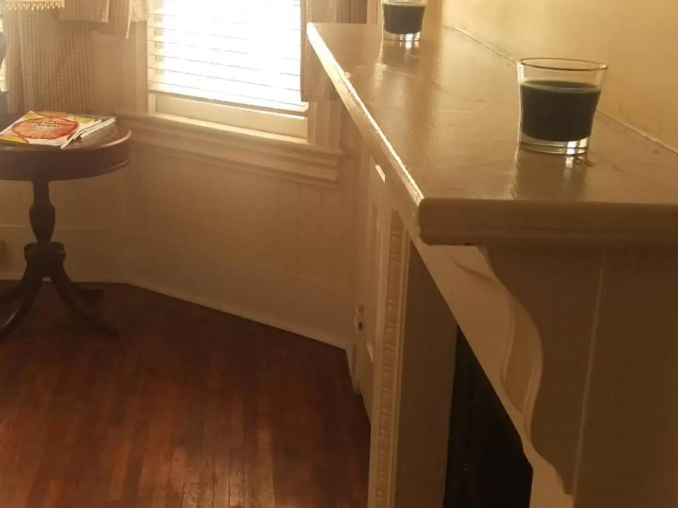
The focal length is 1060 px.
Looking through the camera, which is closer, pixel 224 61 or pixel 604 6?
pixel 604 6

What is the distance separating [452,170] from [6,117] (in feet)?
9.32

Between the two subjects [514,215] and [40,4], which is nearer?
[514,215]

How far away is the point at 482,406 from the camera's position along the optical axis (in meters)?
1.91

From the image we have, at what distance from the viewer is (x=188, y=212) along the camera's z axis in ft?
12.6

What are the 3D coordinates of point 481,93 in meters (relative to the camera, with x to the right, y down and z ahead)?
(0.17, -0.19, 1.28)

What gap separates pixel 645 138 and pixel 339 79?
1.70 feet

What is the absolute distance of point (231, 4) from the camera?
3494mm

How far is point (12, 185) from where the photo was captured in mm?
3916

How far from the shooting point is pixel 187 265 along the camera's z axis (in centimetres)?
388

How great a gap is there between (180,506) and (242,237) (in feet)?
4.45

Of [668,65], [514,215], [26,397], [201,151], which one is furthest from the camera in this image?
[201,151]

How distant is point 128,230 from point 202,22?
863mm

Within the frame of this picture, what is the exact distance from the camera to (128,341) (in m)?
3.51

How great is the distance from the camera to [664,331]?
0.90m

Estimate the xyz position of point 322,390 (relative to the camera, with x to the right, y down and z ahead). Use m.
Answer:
(-0.05, 0.42, 3.21)

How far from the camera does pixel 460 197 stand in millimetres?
799

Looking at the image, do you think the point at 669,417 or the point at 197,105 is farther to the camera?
the point at 197,105

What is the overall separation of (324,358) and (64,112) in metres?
1.25

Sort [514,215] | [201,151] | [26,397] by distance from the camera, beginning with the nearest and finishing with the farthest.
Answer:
[514,215] < [26,397] < [201,151]

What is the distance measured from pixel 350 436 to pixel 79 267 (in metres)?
1.55

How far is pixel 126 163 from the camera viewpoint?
137 inches

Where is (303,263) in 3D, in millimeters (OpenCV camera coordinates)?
(-123, 34, 3576)
